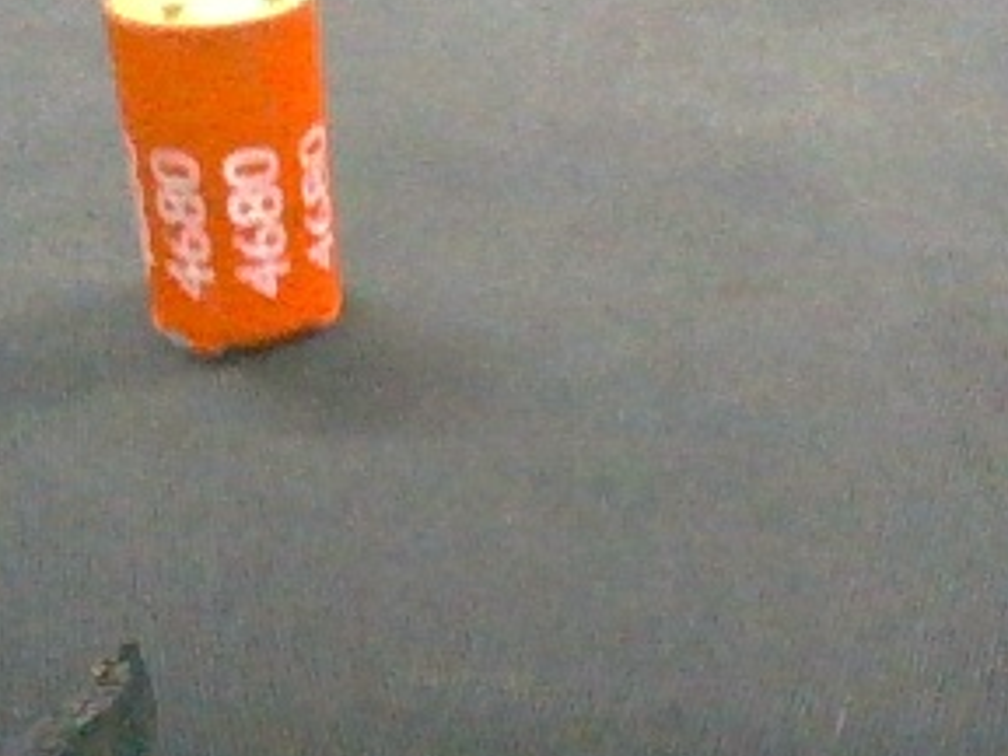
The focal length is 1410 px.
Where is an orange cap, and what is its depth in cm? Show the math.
Location: (225, 155)
Edge pixels: (133, 168), (327, 137)
Apparent size = sqrt((327 - 133)**2 + (168 - 137)**2) = 196 px
Real size ~ 4.3 cm
Distance = focal length * real size / apparent size = 1410 * 4.3 / 196 = 30.9 cm
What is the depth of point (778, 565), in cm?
27.0
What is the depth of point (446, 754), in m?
0.236
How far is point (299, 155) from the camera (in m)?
0.315
